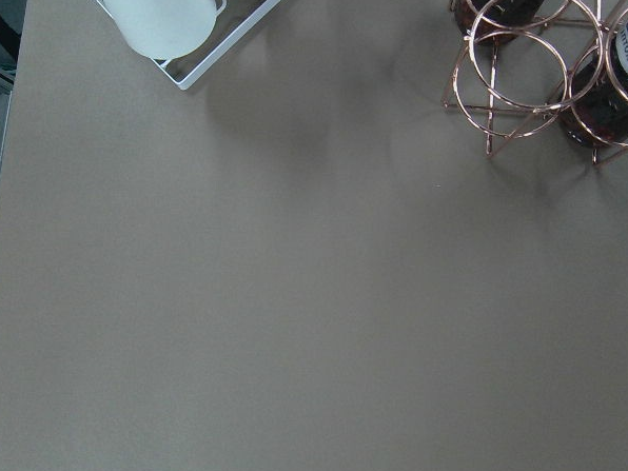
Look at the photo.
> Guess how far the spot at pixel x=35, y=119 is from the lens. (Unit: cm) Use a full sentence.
From the lens, the spot at pixel x=35, y=119 is about 46.9 centimetres away.
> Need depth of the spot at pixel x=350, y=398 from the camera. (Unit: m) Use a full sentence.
The spot at pixel x=350, y=398 lies at roughly 0.410 metres from the camera.
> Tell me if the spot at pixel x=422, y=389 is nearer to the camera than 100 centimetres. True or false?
true
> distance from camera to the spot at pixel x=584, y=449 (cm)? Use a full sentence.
In this image, the depth of the spot at pixel x=584, y=449 is roughly 38.7 centimetres.
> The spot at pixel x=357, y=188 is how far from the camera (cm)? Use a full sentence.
The spot at pixel x=357, y=188 sits 43.0 centimetres from the camera.
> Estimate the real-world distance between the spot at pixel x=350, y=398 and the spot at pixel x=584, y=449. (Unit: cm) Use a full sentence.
The vector from the spot at pixel x=350, y=398 to the spot at pixel x=584, y=449 has a length of 19.0 centimetres.
